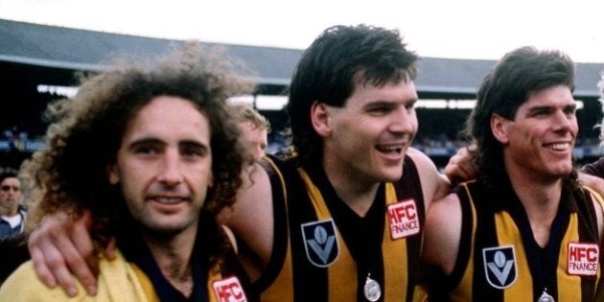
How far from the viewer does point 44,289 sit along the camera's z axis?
234 cm

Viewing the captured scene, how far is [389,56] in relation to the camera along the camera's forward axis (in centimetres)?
340

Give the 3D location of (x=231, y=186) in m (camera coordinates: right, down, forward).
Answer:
(-0.26, 0.13, 2.96)

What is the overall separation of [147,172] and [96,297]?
0.42m

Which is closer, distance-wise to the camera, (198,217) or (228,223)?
(198,217)

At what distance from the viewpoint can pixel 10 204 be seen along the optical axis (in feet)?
26.8

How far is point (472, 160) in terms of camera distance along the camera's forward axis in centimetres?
404

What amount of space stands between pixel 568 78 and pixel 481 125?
490 millimetres

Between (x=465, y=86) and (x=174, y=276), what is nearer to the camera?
(x=174, y=276)

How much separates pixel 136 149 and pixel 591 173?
288 centimetres

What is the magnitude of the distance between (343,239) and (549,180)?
1066 mm

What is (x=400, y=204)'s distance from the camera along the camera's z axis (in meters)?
3.60

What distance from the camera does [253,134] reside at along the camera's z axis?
4.34 meters

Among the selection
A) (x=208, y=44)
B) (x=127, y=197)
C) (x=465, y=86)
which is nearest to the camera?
(x=127, y=197)

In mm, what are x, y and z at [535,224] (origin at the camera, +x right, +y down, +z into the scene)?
(1117, 353, 3789)

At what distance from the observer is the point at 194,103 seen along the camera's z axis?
9.00ft

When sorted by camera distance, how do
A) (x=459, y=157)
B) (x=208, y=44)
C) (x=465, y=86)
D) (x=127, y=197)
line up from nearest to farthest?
(x=127, y=197)
(x=208, y=44)
(x=459, y=157)
(x=465, y=86)

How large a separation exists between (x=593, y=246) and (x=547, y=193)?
0.32m

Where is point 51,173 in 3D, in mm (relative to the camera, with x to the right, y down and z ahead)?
(-871, 77, 2750)

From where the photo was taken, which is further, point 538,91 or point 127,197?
point 538,91

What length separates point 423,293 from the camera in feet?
13.4

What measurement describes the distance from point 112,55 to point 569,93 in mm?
2129

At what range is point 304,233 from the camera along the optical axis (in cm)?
340
